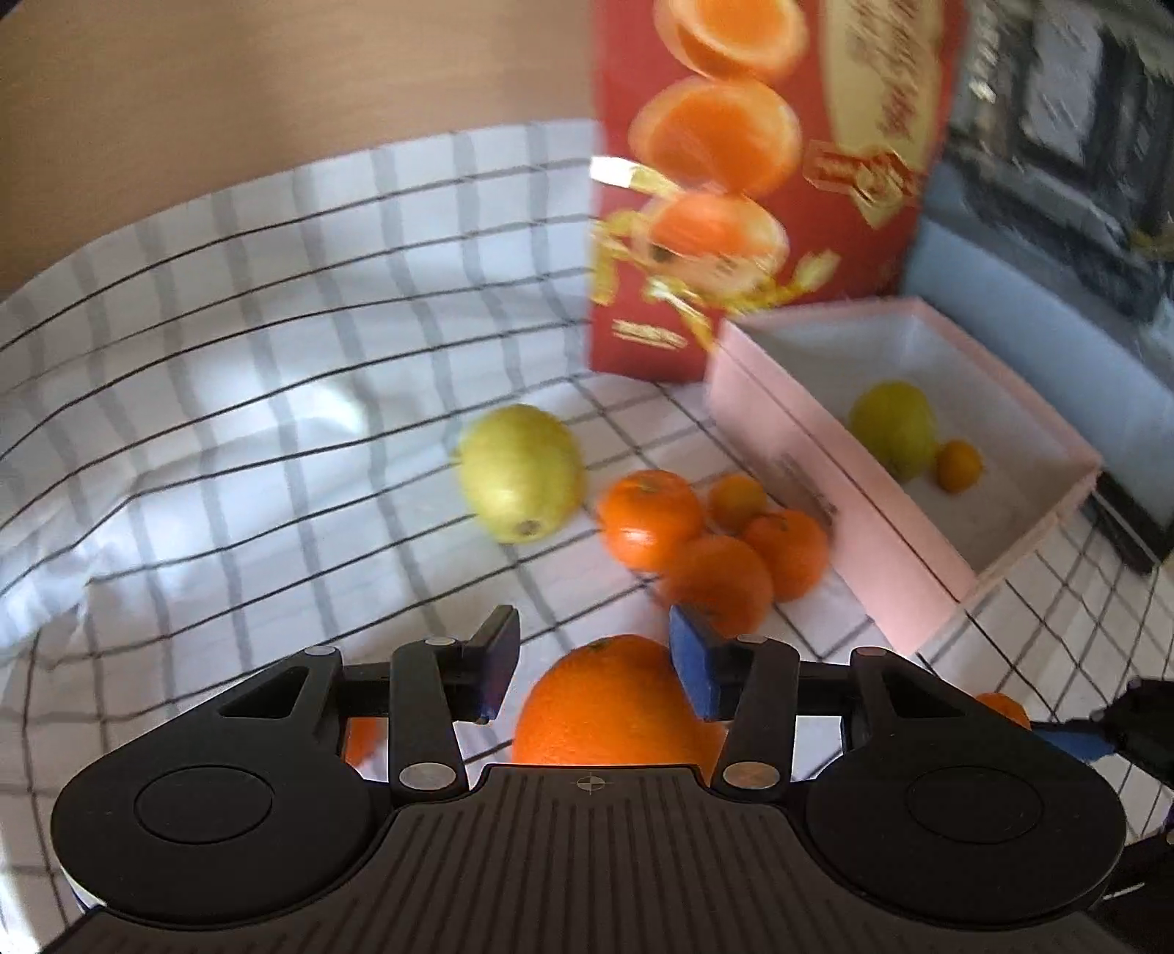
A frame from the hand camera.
2.3 cm: is the yellow-green fruit located at (523, 481) wider than that?
[A] Yes [B] No
[A] Yes
Distance of the big orange located at (715, 574) relative to the yellow-green fruit located at (523, 481)?
[A] 5.8 cm [B] 13.3 cm [C] 8.8 cm
[C] 8.8 cm
